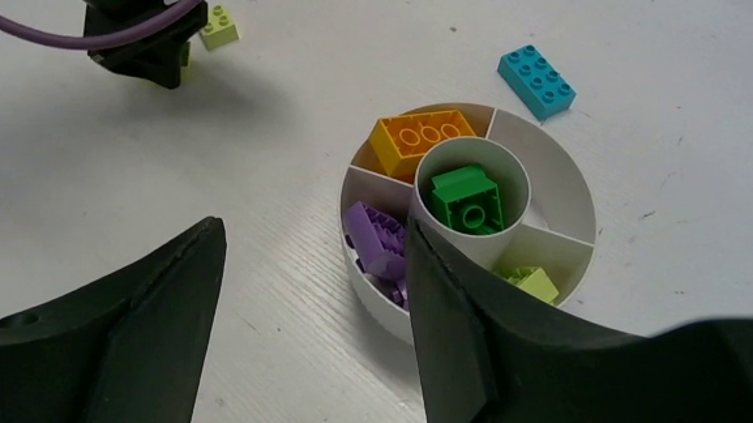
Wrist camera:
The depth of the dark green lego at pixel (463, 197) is 27.9 cm.
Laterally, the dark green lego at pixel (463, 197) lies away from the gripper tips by 7.6 cm right.
